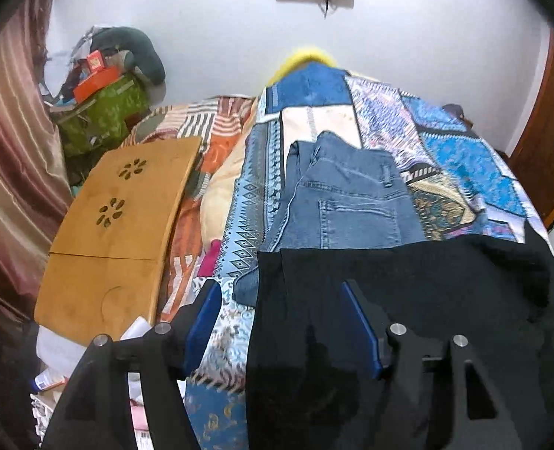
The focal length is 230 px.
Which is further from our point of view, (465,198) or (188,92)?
(188,92)

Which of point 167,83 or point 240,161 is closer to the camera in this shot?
point 240,161

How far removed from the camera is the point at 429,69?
0.96 metres

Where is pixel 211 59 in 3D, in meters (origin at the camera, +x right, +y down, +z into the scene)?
(-0.379, -0.951, 1.018)

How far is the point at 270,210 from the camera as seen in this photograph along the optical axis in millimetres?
359

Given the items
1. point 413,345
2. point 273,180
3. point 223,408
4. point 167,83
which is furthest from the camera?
point 167,83

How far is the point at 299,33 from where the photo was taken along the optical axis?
0.91 meters

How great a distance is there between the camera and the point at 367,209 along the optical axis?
1.030ft

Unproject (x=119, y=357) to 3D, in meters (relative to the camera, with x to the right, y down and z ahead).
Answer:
(-0.058, 0.048, 0.057)

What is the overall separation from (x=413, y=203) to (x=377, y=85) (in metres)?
0.40

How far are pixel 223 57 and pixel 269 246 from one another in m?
1.27

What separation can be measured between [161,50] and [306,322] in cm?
150.4

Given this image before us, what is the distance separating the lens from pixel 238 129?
0.66 metres

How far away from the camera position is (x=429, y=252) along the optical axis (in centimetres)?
20.2

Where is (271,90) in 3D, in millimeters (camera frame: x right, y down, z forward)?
(-16, -356, 528)

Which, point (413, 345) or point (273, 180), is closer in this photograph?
point (413, 345)

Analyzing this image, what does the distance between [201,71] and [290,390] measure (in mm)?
1463

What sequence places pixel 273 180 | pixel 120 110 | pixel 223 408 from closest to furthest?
pixel 223 408, pixel 273 180, pixel 120 110

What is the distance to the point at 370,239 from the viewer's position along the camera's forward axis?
28.1 centimetres

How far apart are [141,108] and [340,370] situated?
149.5 cm

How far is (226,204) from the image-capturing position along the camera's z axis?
0.36 m

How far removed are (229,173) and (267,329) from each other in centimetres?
33.2

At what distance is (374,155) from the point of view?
0.37 metres
